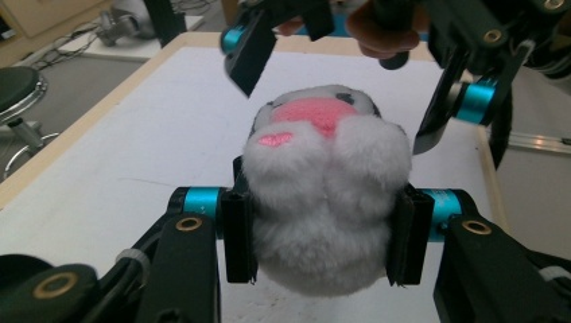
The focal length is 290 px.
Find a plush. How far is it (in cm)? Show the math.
Position in the image: (326, 158)
Edge pixels: (243, 170), (392, 207)
Size in the image = √((392 - 243)² + (207 - 170)²) = 154 px
Real size ≈ 4.1 cm
Depth = focal length · real size / size in the image = 290 · 4.1 / 154 = 7.7 cm
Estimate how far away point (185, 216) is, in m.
0.074
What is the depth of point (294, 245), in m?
0.074
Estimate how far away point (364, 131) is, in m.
0.077
